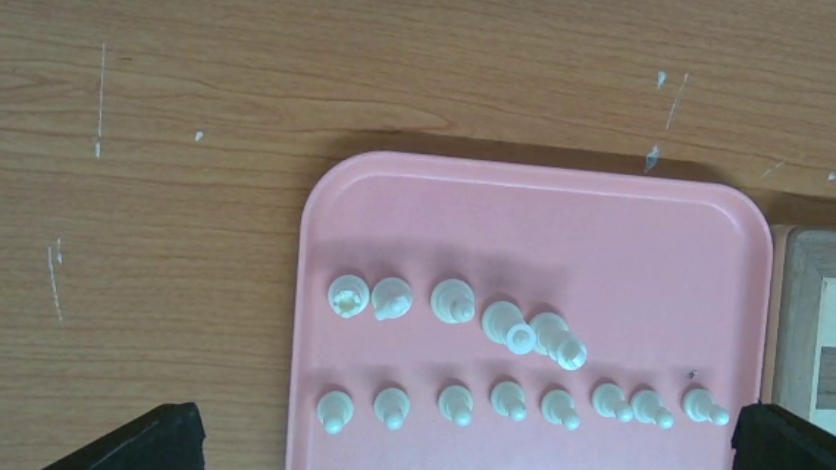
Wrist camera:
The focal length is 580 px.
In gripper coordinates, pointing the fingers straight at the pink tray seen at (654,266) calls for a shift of 90 mm right and 60 mm down.
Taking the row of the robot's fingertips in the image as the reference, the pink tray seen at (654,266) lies above it.
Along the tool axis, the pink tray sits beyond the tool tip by 174 mm.
